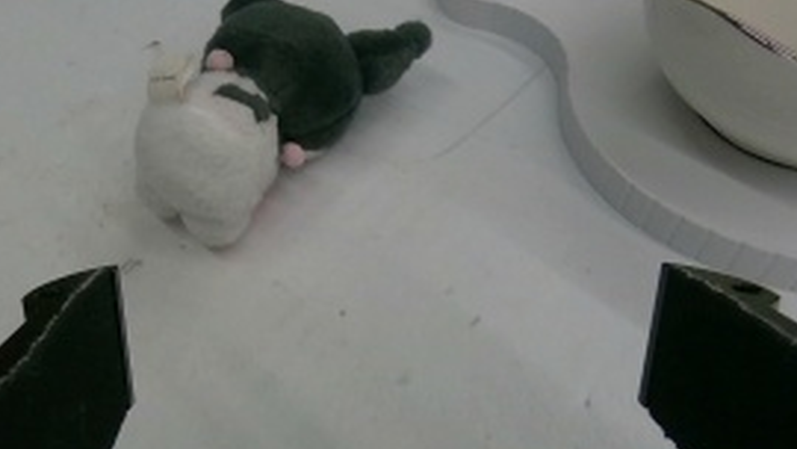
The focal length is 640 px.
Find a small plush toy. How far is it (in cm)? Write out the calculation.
Location: (252, 107)
Opposite edges: (211, 38), (320, 150)
Size in pixels = sqrt((320 - 211)^2 + (150 - 38)^2) = 156 px
Real size ≈ 5.7 cm
Depth = focal length * real size / size in pixels = 640 * 5.7 / 156 = 23.4 cm
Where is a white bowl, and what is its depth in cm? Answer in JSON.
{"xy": [795, 7], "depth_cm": 25.6}
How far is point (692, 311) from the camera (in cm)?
9.1
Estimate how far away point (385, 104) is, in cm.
28.5
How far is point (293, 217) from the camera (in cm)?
24.8
